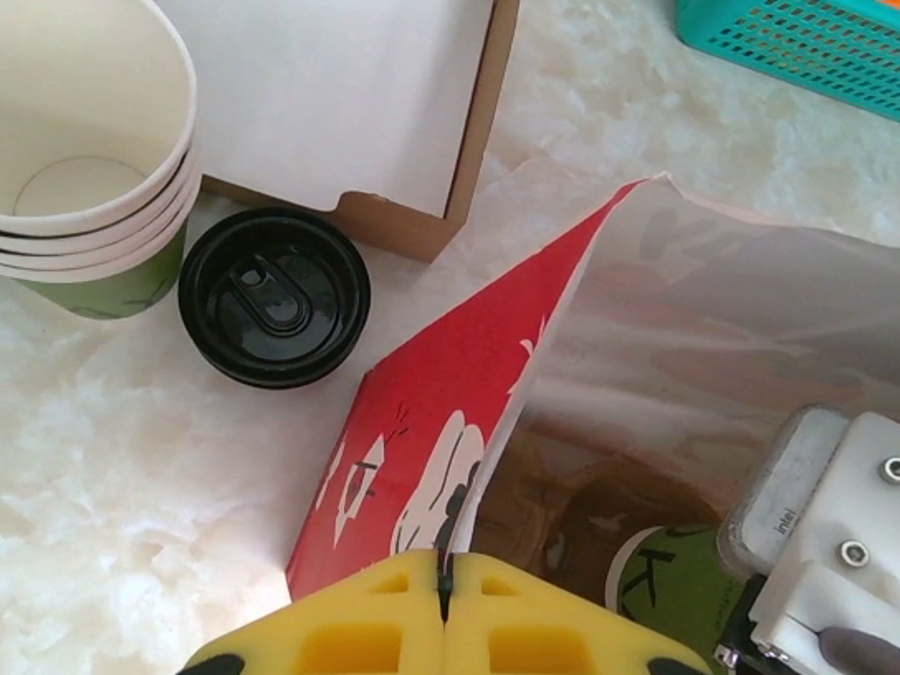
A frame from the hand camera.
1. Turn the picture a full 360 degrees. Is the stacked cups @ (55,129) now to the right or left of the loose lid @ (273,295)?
left
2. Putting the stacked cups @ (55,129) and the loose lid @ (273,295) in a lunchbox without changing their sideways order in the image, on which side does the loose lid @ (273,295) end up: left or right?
right
